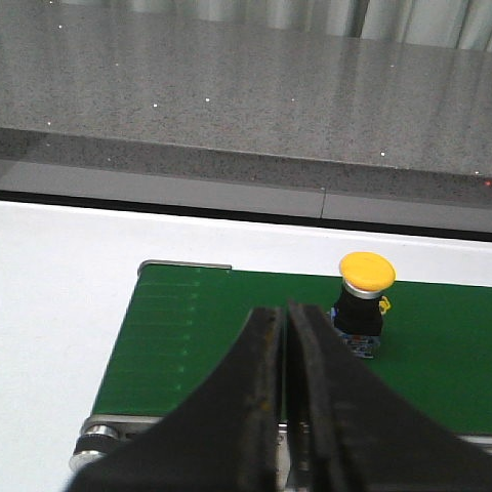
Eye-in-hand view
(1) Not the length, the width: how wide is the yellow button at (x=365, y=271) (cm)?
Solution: 4 centimetres.
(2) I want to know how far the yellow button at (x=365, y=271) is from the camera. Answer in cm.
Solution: 33 centimetres.
